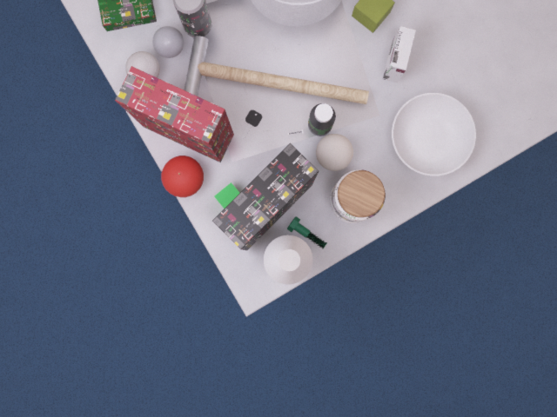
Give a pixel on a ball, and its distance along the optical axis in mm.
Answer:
(168, 42), 1192 mm

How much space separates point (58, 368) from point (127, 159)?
62.5 cm

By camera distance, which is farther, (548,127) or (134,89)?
(548,127)

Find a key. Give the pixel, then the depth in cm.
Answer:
[251, 121], 123.5 cm

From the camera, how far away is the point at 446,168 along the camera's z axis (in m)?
1.207

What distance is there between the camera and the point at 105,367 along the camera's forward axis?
190.0 cm

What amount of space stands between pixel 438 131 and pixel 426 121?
0.096 ft

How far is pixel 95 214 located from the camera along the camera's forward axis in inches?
75.99

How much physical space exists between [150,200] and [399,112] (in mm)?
950

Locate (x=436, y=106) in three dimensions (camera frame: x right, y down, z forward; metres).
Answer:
(0.288, -0.186, 1.224)

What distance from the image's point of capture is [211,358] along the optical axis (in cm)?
190.2

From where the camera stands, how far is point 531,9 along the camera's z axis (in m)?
1.253

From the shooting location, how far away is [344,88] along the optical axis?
3.999ft

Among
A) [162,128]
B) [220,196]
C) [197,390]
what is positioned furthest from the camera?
[197,390]

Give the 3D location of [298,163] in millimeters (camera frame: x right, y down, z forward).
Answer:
(31, -68, 1016)

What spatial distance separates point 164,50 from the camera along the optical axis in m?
1.200

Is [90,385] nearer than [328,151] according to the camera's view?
No

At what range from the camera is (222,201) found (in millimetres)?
1188

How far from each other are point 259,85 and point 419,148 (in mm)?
315
